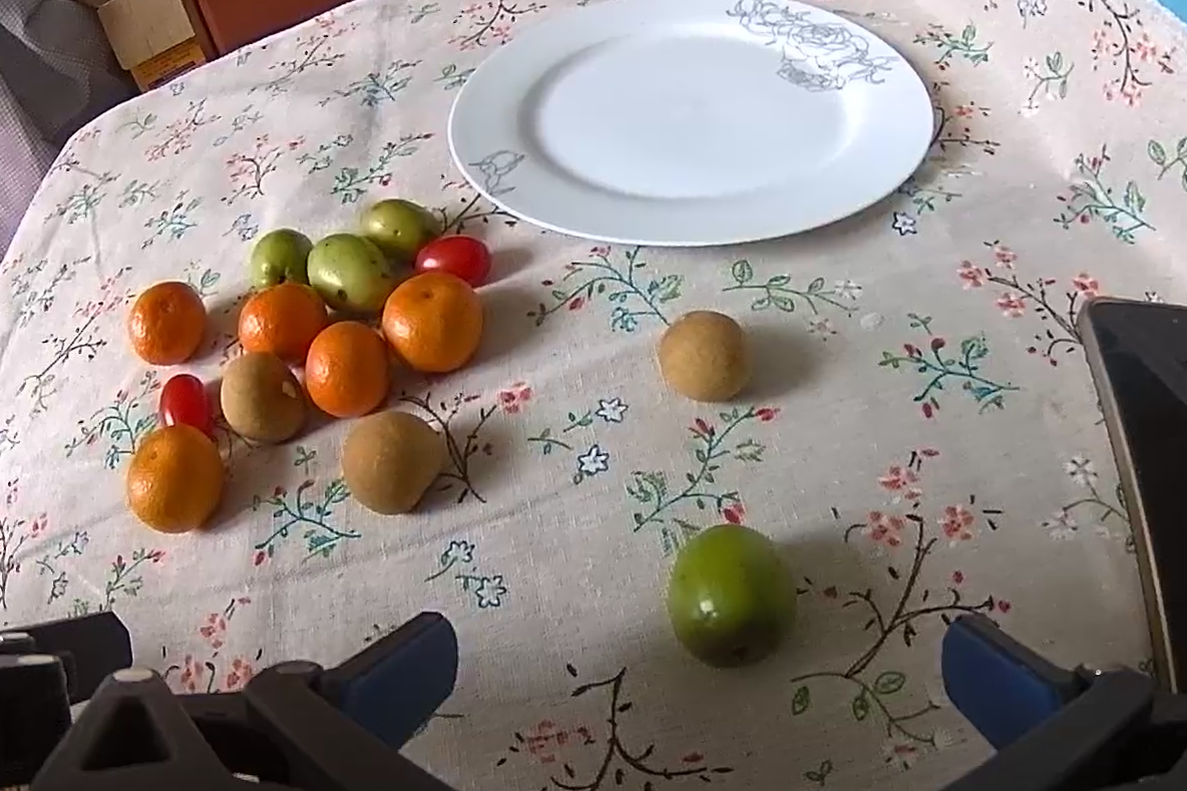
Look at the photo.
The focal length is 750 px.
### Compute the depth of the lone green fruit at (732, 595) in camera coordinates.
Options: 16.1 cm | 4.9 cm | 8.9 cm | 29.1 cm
16.1 cm

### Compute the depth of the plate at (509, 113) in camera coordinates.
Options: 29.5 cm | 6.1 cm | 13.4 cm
29.5 cm

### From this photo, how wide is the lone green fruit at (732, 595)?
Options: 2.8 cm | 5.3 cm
2.8 cm

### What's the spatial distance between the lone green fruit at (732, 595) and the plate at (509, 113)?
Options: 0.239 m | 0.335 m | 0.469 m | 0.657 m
0.239 m

